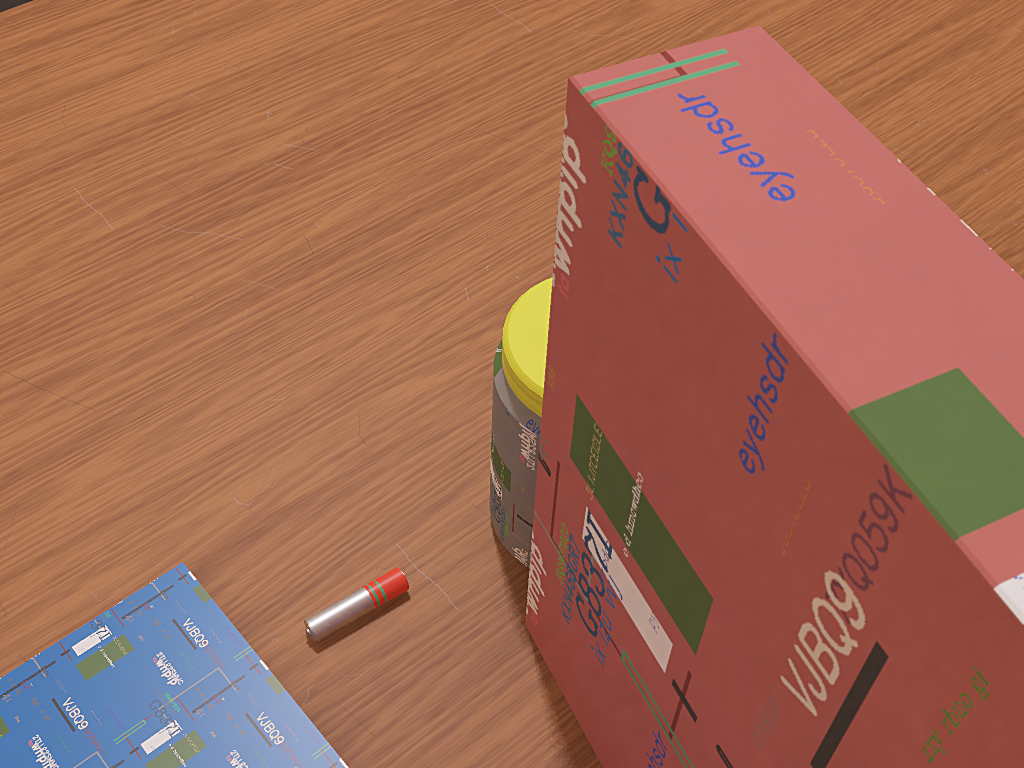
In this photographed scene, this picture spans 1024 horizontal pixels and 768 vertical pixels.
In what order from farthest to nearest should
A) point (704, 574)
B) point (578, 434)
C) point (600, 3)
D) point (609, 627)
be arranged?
point (600, 3), point (609, 627), point (578, 434), point (704, 574)

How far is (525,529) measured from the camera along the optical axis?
1.611 ft

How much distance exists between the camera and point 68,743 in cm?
45.1

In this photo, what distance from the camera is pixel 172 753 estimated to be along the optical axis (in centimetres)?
45.0

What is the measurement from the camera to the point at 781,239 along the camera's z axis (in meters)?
0.257

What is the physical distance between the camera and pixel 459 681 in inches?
18.99

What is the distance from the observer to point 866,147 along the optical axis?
27.8 cm

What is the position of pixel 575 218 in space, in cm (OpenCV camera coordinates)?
(1.7, -4.3, 31.6)

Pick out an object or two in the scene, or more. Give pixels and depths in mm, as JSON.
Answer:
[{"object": "battery", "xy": [356, 605], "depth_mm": 492}]

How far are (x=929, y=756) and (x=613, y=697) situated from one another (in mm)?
189

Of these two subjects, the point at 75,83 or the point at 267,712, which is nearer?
the point at 267,712

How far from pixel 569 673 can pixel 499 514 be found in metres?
0.076

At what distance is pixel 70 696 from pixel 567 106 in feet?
1.015

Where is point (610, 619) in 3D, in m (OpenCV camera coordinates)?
(0.032, 0.077, 0.396)

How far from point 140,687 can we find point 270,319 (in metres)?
0.204

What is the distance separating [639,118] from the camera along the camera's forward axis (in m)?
0.282

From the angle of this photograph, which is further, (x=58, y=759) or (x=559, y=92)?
(x=559, y=92)

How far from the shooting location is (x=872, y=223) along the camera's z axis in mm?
261
